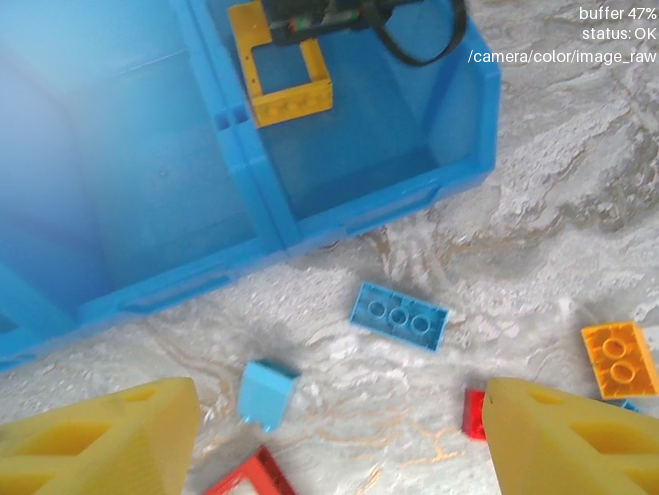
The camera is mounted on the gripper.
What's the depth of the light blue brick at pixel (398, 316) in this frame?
11 inches.
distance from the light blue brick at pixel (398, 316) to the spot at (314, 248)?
3 inches.
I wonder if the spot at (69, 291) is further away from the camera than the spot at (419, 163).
No.
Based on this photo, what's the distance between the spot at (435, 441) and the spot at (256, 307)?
6 inches.
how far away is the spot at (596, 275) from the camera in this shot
12 inches.
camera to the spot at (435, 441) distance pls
11 inches.
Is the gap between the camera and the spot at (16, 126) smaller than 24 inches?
Yes.
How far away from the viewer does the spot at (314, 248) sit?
11 inches.
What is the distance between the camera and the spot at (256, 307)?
12 inches.
